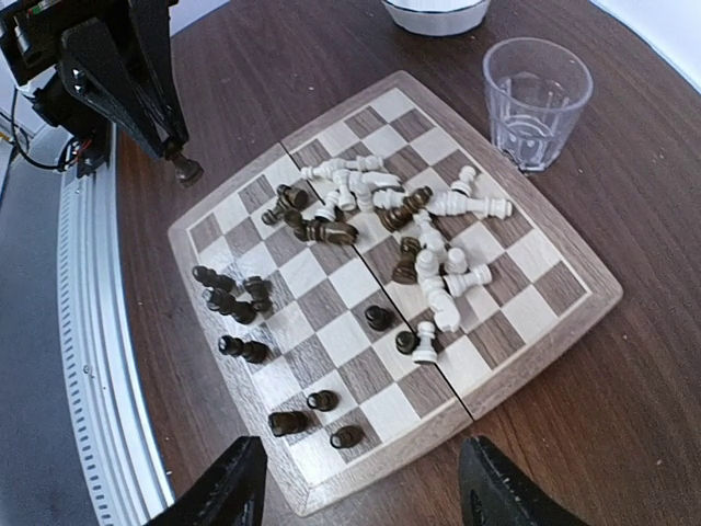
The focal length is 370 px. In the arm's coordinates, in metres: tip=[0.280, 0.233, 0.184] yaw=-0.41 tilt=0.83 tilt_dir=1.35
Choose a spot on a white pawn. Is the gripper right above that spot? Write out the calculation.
White pawn: at (424, 353)
Spot straight below the gripper: (408, 428)
Error right in the image: about 0.013 m
Error up in the image: about 0.048 m
Image right, in the arm's axes = (cos(yaw), sin(yaw)) = (cos(-0.41), sin(-0.41)) = (0.917, -0.399)
Image up, in the arm's axes = (-sin(yaw), cos(yaw)) = (0.399, 0.917)
Move = error right * image right + error up * image up = 0.013 * (0.917, -0.399) + 0.048 * (0.399, 0.917) = (0.031, 0.039) m
Goal = tip + move = (0.280, 0.233) + (0.031, 0.039) = (0.311, 0.272) m
Distance to move = sqrt(0.031^2 + 0.039^2) = 0.050 m
Lined up (within 0.02 m)? 0.050 >= 0.02, so no
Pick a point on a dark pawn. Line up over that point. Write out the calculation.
Dark pawn: at (348, 435)
Spot straight below the gripper: (408, 428)
Error right in the image: about -0.038 m
Error up in the image: about -0.003 m
Image right, in the arm's axes = (cos(yaw), sin(yaw)) = (cos(-0.41), sin(-0.41)) = (0.917, -0.399)
Image up, in the arm's axes = (-sin(yaw), cos(yaw)) = (0.399, 0.917)
Move = error right * image right + error up * image up = -0.038 * (0.917, -0.399) + (-0.003) * (0.399, 0.917) = (-0.036, 0.012) m
Goal = tip + move = (0.280, 0.233) + (-0.036, 0.012) = (0.244, 0.245) m
Distance to move = sqrt((-0.036)^2 + 0.012^2) = 0.038 m
Already lined up (within 0.02 m)? 0.038 >= 0.02, so no
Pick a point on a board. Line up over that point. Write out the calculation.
Board: at (553, 289)
Spot straight below the gripper: (408, 428)
Error right in the image: about 0.108 m
Error up in the image: about 0.084 m
Image right, in the arm's axes = (cos(yaw), sin(yaw)) = (cos(-0.41), sin(-0.41)) = (0.917, -0.399)
Image up, in the arm's axes = (-sin(yaw), cos(yaw)) = (0.399, 0.917)
Move = error right * image right + error up * image up = 0.108 * (0.917, -0.399) + 0.084 * (0.399, 0.917) = (0.133, 0.034) m
Goal = tip + move = (0.280, 0.233) + (0.133, 0.034) = (0.413, 0.267) m
Distance to move = sqrt(0.133^2 + 0.034^2) = 0.137 m
Already lined up (within 0.02 m)? 0.137 >= 0.02, so no
